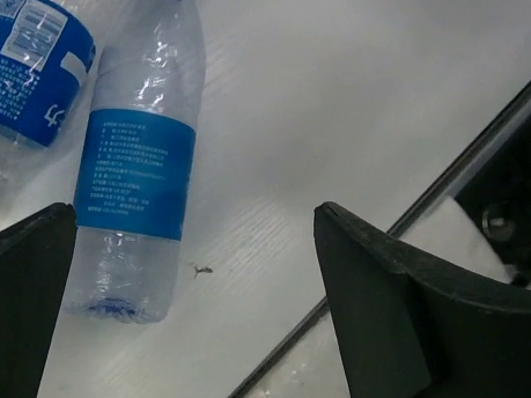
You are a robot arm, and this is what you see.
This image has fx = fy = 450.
Would you say the metal strip seen at (469, 157) sits to the right of the claw?
Yep.
After a forward step of 30 centimeters, would the gripper's fingertips sit beyond the metal strip seen at (469, 157)?
Yep.
